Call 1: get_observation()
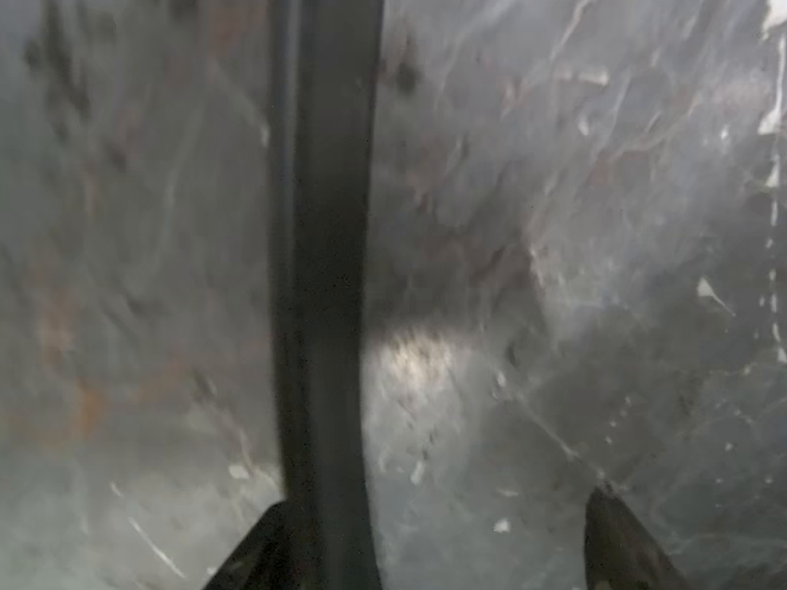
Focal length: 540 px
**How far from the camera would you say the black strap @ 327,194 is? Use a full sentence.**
The distance from the camera to the black strap @ 327,194 comes out to 8.5 centimetres.

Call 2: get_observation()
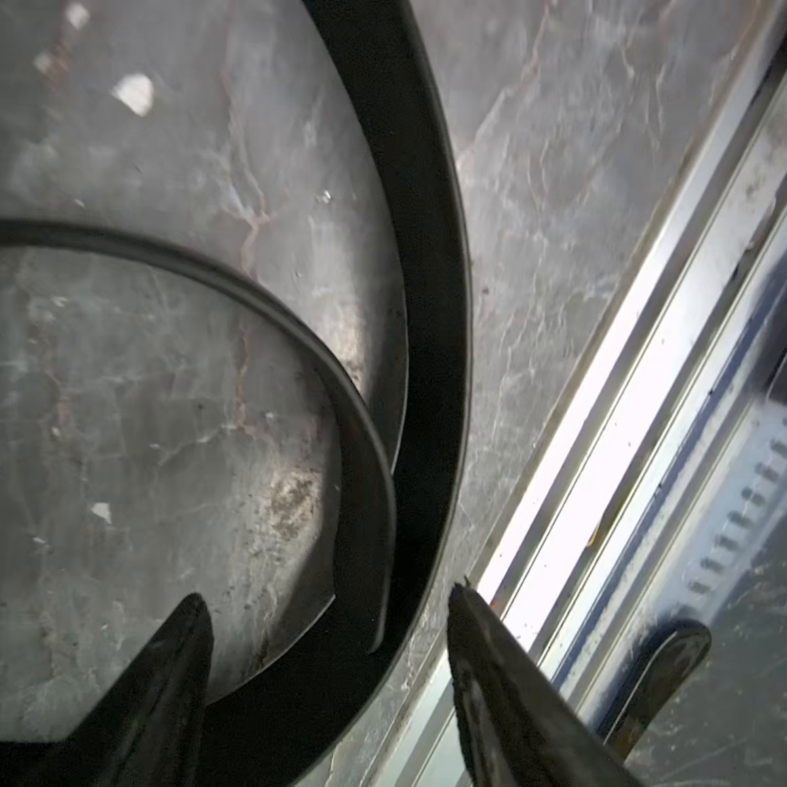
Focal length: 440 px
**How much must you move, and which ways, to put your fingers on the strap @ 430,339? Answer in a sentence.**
In gripper coordinates, the offset from the fingertips to the strap @ 430,339 is 2.8 centimetres right, 4.1 centimetres up and 5.4 centimetres forward.

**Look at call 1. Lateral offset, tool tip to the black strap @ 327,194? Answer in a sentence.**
The TCP must translate sideways to align with the black strap @ 327,194, by 1.8 centimetres left.

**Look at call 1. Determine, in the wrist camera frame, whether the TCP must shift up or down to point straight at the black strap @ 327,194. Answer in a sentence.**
To point right at the black strap @ 327,194, the image-frame shift for the gripper is up.

